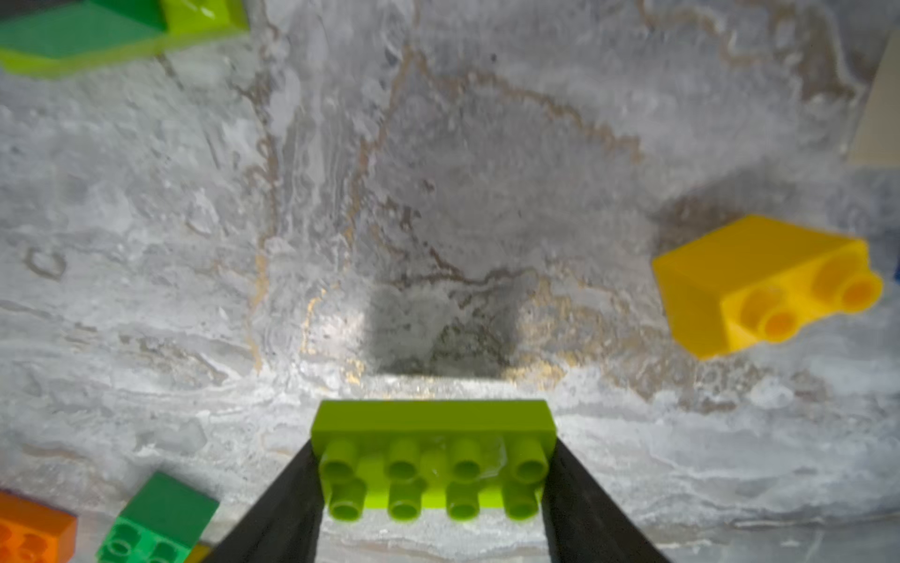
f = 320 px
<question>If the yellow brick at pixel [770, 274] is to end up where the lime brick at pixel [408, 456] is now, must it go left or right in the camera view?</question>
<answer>left</answer>
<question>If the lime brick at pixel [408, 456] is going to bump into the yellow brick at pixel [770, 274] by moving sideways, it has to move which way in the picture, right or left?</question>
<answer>right</answer>
